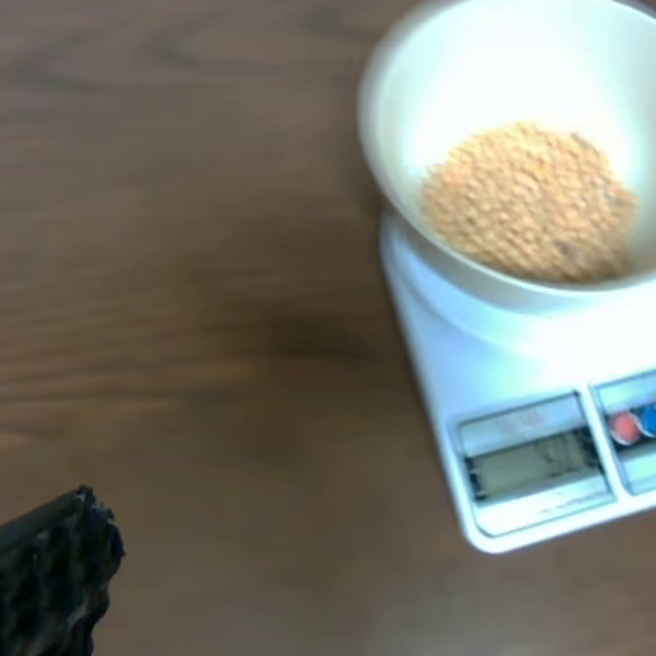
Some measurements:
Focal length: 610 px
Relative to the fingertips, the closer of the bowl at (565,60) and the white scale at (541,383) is the white scale.
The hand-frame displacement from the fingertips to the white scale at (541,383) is 67 mm to the right, 88 mm down and 187 mm forward.
